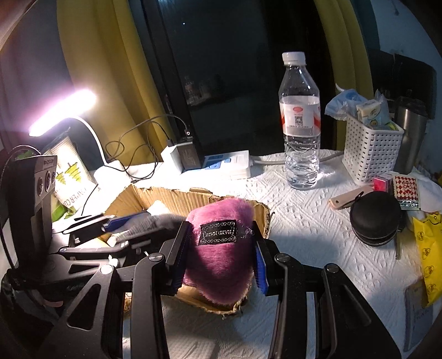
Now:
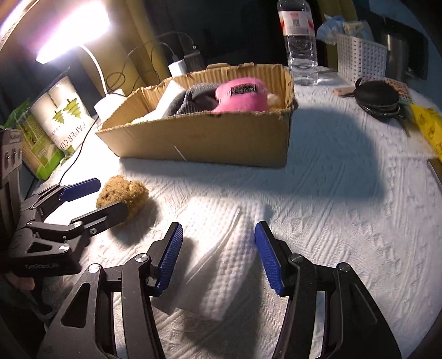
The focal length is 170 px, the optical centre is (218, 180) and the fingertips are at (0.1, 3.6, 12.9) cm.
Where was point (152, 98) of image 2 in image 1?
[144, 198]
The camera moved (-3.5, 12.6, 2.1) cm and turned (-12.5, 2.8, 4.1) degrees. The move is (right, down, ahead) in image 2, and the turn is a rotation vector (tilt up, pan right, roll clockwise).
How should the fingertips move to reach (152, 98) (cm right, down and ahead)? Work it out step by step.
Same point in image 1: (144, 198)
Lens distortion: too large to triangulate
Estimated depth ~ 26.9 cm
Right of the camera ~ -12.2 cm
Down from the camera ~ -15.0 cm
Offset = (right, down, depth) - fingertips = (-12.2, -15.0, 26.9) - (0.1, 3.6, 12.9) = (-12.3, -18.6, 14.0) cm
Between the fingers? no
